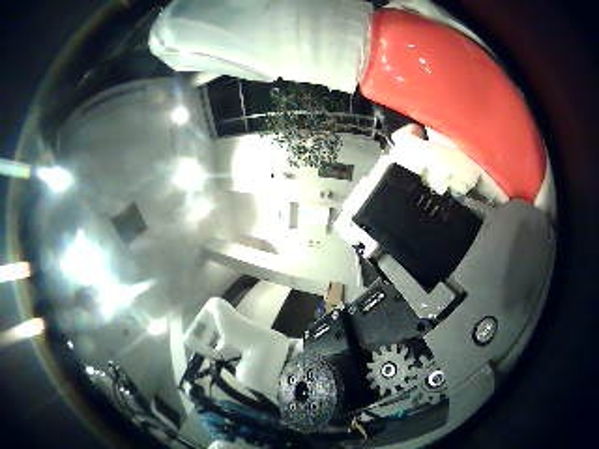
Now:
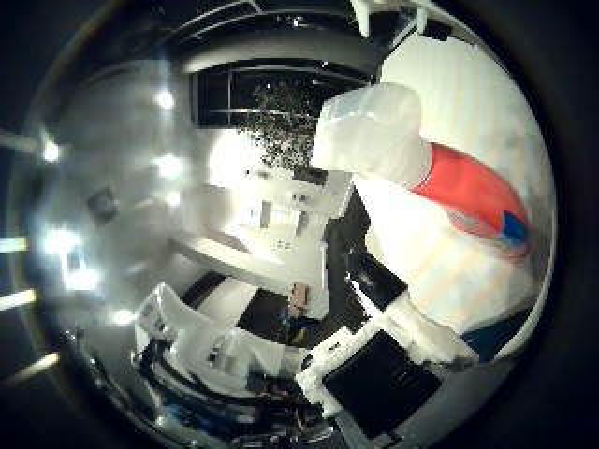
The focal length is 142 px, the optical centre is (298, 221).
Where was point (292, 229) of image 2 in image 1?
[322, 227]
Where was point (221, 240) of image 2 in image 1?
[252, 244]
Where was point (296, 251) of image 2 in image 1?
[328, 249]
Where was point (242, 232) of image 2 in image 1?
[272, 235]
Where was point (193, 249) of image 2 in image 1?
[226, 255]
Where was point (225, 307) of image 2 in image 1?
[258, 311]
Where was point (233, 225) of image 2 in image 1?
[262, 228]
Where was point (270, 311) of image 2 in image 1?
[304, 311]
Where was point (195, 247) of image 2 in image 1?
[227, 253]
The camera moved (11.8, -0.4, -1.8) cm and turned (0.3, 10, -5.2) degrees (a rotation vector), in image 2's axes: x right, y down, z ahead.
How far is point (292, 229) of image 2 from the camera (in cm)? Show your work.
In image 1: (322, 227)
Lens distortion: small
Corrected for the turn = (322, 227) rotated by (-0.3, -10, 5.2) degrees = (296, 229)
Disparity in x = 296 - 292 = 4 px, too small to triangulate
Depth by eye: about 398.0 cm
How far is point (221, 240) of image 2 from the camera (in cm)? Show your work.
In image 1: (252, 244)
Lens distortion: small
Corrected for the turn = (252, 244) rotated by (-0.3, -10, 5.2) degrees = (220, 241)
Disparity in x = 220 - 221 = -1 px, too small to triangulate
Depth by eye: about 451.1 cm
